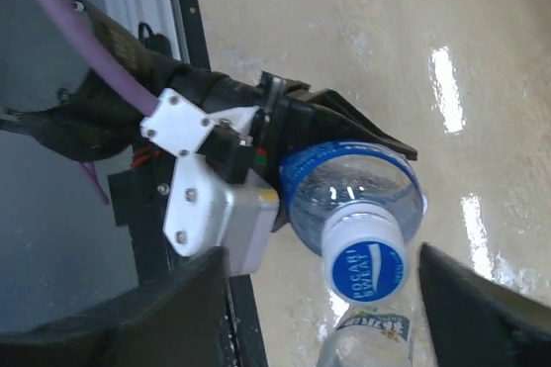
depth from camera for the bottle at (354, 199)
Close to 157 mm.
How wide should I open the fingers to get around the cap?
29 mm, roughly.
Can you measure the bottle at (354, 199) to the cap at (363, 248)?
Roughly 29 mm.
